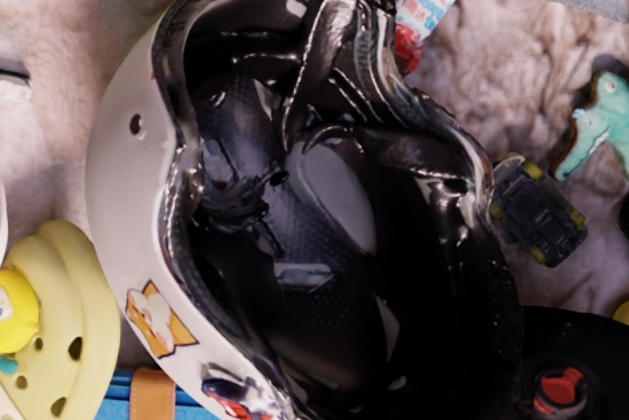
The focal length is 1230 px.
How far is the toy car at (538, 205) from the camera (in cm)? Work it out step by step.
Edge pixels: (496, 164), (573, 252)
Physical span ≈ 7.6 cm
Span in pixels = sqrt((573 - 496)^2 + (252 - 164)^2) = 117 px
Distance = focal length * physical span / span in pixels = 1230 * 7.6 / 117 = 79.9 cm
